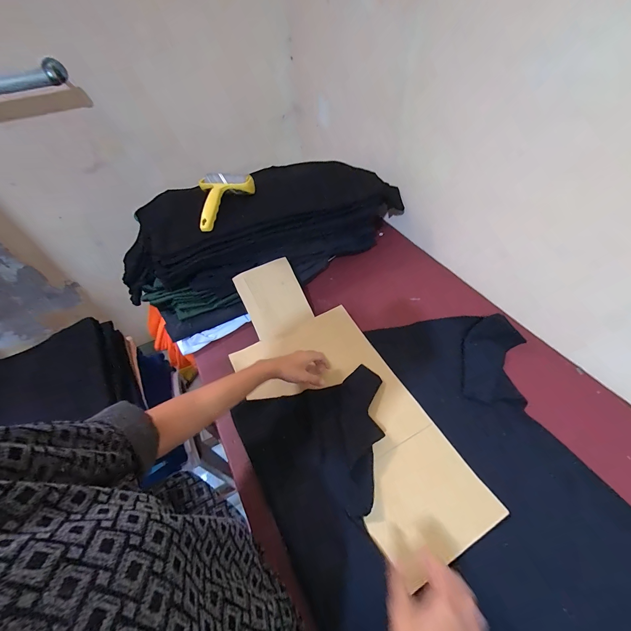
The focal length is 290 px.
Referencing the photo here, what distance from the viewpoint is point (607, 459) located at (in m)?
0.450

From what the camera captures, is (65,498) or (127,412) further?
(127,412)

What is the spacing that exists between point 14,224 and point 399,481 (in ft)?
4.397

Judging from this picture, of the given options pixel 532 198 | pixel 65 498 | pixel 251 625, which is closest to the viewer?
pixel 65 498

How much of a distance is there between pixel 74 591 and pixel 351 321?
50.3 cm

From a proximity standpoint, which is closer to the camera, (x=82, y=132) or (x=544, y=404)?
(x=544, y=404)

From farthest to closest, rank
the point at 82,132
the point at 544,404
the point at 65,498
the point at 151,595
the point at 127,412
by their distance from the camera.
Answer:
the point at 82,132 > the point at 544,404 > the point at 127,412 > the point at 65,498 > the point at 151,595

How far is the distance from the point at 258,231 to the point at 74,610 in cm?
55.2

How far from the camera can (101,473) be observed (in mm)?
258

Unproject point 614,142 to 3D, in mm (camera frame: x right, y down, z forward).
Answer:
(479, -276, 459)

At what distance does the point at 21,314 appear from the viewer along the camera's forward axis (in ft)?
3.702

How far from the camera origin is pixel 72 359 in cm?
68.5

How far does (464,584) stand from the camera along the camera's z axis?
1.052 feet

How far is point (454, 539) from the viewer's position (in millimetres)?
395

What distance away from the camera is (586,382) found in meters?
0.527

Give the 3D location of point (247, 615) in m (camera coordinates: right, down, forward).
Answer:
(-0.054, 0.238, 0.228)

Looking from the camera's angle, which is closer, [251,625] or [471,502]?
[251,625]

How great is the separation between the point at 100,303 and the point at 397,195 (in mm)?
1254

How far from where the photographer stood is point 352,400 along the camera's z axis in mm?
518

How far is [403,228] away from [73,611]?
33.49 inches

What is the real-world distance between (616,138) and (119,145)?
4.029ft

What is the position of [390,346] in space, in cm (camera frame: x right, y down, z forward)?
(16.0, 6.7, 61.4)

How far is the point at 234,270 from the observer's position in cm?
61.7
